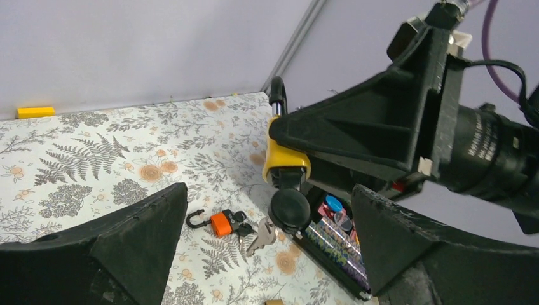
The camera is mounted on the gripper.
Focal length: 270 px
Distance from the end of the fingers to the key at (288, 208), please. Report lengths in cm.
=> Something like 1.6 cm.
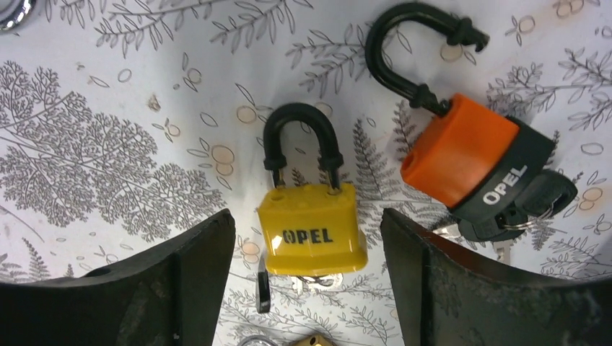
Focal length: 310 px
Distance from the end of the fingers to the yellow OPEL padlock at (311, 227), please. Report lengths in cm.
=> Something like 1.3 cm.
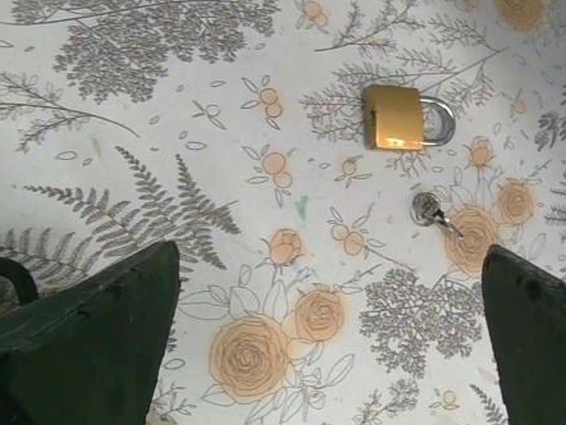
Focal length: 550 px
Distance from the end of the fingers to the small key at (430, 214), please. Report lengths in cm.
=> Something like 18.1 cm.
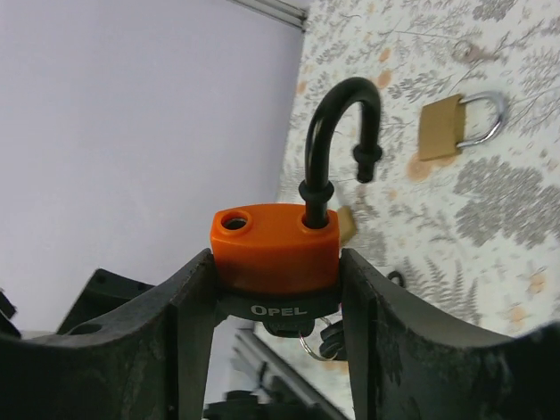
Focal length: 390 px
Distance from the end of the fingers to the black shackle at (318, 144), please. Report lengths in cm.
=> Something like 5.9 cm.
